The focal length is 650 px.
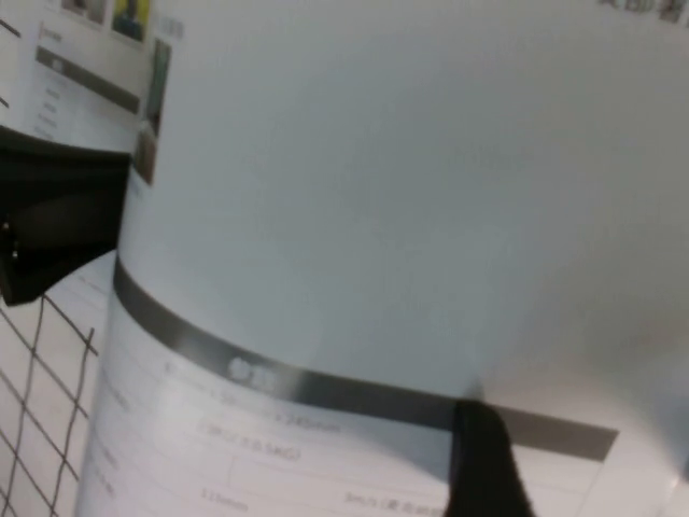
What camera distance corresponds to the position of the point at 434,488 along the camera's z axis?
127 mm

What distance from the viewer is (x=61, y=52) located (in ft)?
1.057

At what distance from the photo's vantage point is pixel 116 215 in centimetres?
25.2

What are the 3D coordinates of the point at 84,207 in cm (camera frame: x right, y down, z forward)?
(-9.7, -2.5, 24.7)

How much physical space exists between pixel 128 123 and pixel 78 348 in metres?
0.136

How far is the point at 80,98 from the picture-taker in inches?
12.44

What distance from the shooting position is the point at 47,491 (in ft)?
1.322

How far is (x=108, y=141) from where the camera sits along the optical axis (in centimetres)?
30.5

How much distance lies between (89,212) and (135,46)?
0.080m

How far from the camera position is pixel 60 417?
14.99 inches

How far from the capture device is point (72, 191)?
24.3 centimetres

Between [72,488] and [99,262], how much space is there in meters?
0.146

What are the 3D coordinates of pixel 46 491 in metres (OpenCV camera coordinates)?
(-0.181, 0.134, 0.404)

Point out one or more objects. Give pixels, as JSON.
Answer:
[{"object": "curved page", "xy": [377, 194]}]

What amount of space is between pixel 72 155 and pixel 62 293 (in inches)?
5.43

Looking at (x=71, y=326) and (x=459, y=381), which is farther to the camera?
(x=71, y=326)

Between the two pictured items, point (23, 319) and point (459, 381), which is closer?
point (459, 381)

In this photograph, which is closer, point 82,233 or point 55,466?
point 82,233
